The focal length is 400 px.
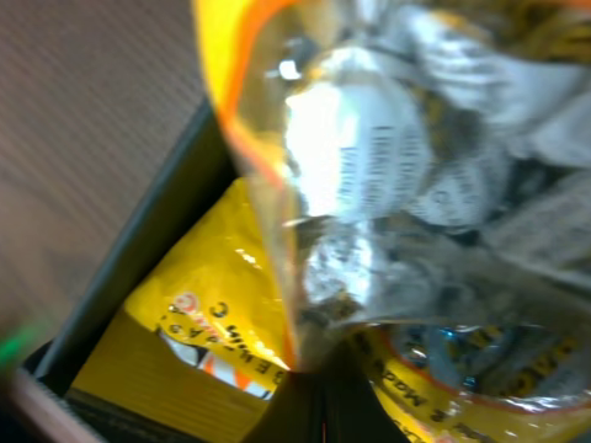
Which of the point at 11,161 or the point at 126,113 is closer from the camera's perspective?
the point at 126,113

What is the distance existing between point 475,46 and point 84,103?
15.4cm

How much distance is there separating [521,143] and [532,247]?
2.1 cm

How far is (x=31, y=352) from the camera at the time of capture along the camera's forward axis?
25.8 cm

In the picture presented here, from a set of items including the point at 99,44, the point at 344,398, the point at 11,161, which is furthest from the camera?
the point at 11,161

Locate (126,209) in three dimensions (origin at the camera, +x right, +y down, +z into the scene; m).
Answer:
(-0.075, -0.005, 0.181)

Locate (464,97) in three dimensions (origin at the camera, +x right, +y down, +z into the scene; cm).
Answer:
(3.1, -2.3, 7.2)

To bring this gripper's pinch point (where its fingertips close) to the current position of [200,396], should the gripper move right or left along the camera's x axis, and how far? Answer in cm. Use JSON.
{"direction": "left", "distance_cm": 3.1}

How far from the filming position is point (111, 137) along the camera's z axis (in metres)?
0.168

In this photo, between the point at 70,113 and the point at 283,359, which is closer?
the point at 283,359

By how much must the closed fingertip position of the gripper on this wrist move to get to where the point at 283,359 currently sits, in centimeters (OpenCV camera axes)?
(-0.8, 0.0, 0.6)

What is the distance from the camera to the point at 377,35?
0.073 metres

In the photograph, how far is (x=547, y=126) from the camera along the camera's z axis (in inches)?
2.83

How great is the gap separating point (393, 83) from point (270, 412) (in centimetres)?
6.0

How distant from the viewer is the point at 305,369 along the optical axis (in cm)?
7.5

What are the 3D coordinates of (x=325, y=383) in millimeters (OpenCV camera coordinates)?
(5, 29, 71)

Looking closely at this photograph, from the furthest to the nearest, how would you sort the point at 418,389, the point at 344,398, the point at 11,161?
1. the point at 11,161
2. the point at 418,389
3. the point at 344,398

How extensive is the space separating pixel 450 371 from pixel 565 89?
0.064 metres

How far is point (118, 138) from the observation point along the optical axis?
0.548ft

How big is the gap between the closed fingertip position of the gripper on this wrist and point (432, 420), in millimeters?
29

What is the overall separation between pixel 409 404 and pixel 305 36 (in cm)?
8.2

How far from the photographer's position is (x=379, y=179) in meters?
0.075

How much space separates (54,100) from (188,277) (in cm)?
11.7

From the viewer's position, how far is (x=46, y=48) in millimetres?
162

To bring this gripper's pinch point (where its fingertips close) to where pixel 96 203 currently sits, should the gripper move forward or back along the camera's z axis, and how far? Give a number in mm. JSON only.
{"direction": "forward", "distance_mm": 92}

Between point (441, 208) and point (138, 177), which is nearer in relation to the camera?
point (441, 208)

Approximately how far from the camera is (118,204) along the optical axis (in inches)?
7.14
